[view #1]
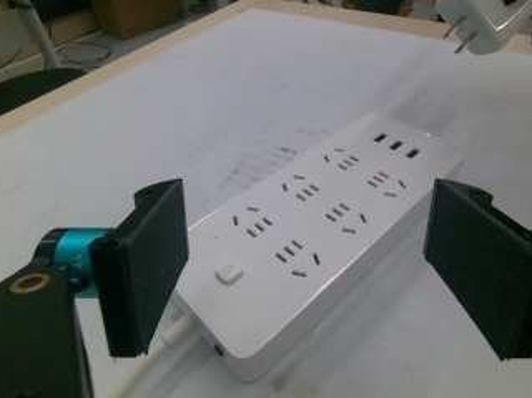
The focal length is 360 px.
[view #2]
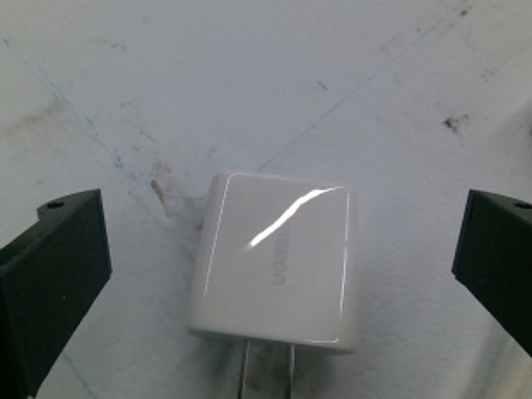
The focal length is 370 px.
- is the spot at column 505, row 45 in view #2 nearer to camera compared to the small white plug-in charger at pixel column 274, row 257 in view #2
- No
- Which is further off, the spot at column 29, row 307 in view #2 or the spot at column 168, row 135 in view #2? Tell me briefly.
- The spot at column 168, row 135 in view #2, I'd say.
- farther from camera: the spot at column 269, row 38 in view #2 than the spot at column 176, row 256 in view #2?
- Yes
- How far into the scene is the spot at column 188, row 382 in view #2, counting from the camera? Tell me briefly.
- 4.5 inches.
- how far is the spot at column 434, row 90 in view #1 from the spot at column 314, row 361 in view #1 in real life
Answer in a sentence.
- It's about 12.5 inches.
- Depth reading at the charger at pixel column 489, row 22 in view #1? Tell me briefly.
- Roughly 8.0 inches from the viewpoint.
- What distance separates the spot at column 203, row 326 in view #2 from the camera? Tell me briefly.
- Maybe 3.8 inches.
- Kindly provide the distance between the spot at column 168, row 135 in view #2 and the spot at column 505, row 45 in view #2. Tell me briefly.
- Looks like 6.7 inches.
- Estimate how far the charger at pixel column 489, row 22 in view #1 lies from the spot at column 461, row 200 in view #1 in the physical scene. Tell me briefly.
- Close to 6.8 inches.
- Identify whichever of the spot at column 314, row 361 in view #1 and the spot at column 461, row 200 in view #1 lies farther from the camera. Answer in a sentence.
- The spot at column 314, row 361 in view #1, it's more distant.
